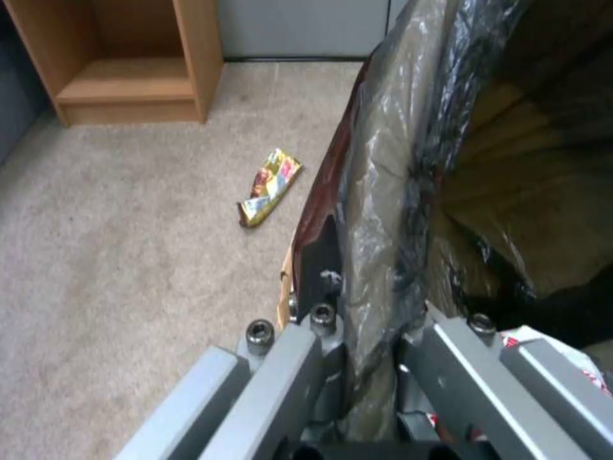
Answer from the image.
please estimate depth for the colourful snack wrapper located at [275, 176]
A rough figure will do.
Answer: 28 in
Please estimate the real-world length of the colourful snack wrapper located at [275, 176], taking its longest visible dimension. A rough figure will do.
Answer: 7 in
